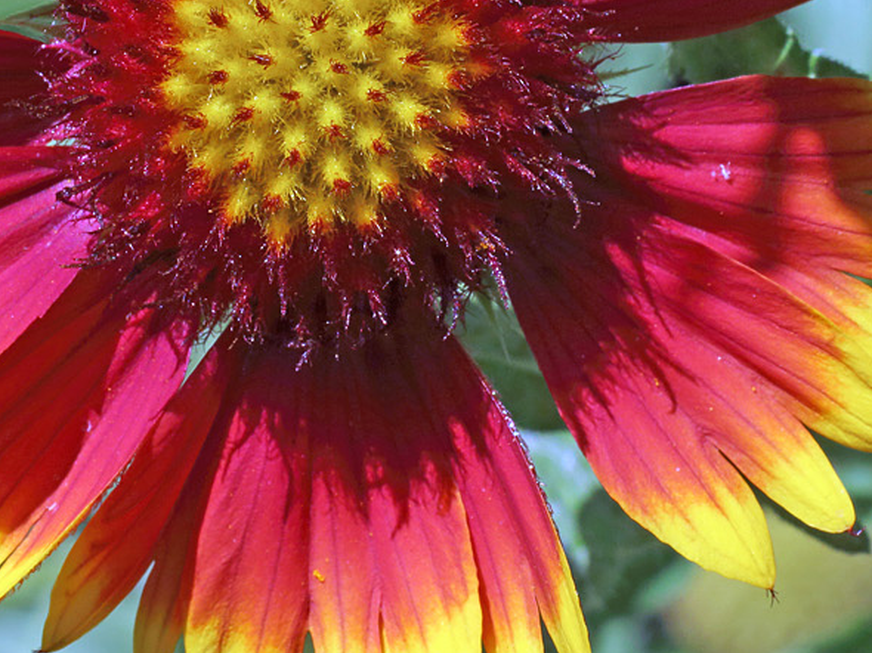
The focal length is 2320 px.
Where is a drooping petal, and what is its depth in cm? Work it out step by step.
Pixel: (698, 378)
Endpoints: (544, 238), (852, 519)
Size in the image = √((852 - 544)² + (519 - 238)²) = 417 px
Real size ≈ 2.1 cm
Distance = focal length × real size / size in the image = 2320 × 2.1 / 417 = 11.7 cm
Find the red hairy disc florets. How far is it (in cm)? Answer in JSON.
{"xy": [317, 68], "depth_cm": 11.7}
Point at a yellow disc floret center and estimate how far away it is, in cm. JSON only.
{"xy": [315, 77], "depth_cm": 11.7}
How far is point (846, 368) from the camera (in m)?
0.11
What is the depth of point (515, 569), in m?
0.11
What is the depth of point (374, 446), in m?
0.12
